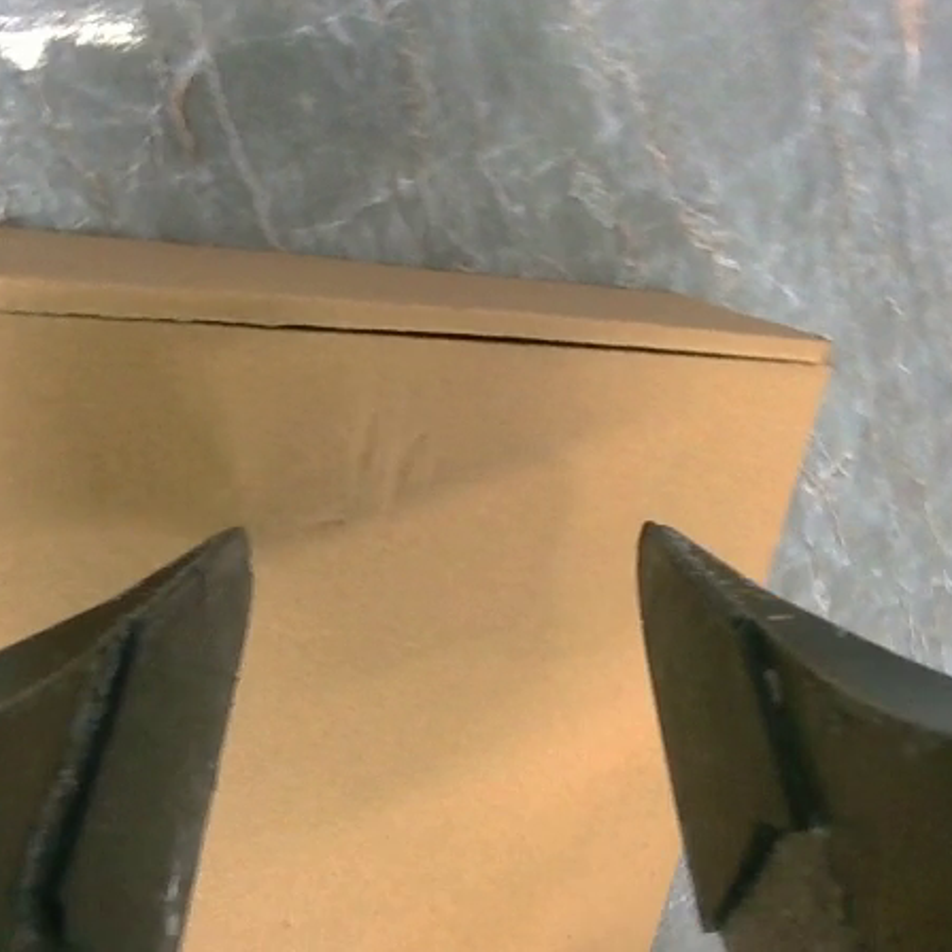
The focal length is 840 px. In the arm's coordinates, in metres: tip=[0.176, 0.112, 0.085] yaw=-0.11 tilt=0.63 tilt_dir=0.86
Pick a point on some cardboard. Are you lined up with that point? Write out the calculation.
Cardboard: at (443, 451)
Where the gripper would land if lowered straight down: (413, 521)
Offset right in the picture ≈ 0.005 m
Offset up in the picture ≈ 0.015 m
Picture right, in the arm's axes = (cos(yaw), sin(yaw)) = (cos(-0.11), sin(-0.11)) = (0.994, -0.110)
Picture up, in the arm's axes = (-sin(yaw), cos(yaw)) = (0.110, 0.994)
Move = offset right · picture right + offset up · picture up = 0.005 · (0.994, -0.110) + 0.015 · (0.110, 0.994) = (0.007, 0.014) m
Goal = tip + move = (0.176, 0.112) + (0.007, 0.014) = (0.183, 0.126) m
Distance to move = √(0.007² + 0.014²) = 0.016 m
Lined up (within 0.02 m)? 0.016 < 0.02, so yes
